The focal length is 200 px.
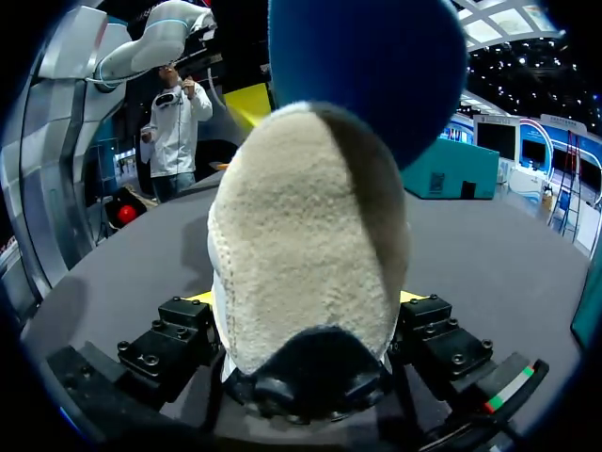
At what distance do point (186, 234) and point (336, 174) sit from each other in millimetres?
270

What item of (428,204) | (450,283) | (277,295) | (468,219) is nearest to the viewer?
(277,295)

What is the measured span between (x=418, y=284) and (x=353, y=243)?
5.59 inches

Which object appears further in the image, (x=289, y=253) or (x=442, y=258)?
(x=442, y=258)

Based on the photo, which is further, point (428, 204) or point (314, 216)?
point (428, 204)

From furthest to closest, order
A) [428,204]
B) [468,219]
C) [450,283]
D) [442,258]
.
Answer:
[428,204], [468,219], [442,258], [450,283]

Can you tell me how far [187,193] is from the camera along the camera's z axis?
1.546 ft

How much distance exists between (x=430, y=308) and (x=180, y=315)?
10.4 centimetres

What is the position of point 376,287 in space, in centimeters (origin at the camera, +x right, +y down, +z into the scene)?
(2.2, 2.1, 5.5)

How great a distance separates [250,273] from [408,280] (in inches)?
6.22

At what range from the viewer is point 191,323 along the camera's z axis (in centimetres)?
6.1

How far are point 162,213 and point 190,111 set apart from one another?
4.024 feet

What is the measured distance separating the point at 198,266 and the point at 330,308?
17.9cm

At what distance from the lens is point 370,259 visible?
5.5 cm

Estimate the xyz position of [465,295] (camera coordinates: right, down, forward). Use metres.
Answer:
(0.143, 0.070, 0.125)

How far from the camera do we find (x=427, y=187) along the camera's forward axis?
372 mm

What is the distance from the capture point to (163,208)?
36.2 centimetres

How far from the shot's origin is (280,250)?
0.054m

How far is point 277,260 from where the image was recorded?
0.054m

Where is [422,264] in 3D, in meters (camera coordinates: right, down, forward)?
(0.122, 0.049, 0.178)

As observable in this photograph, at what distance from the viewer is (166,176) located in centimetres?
113.3

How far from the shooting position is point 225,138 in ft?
7.656

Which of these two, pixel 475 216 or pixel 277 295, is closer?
pixel 277 295
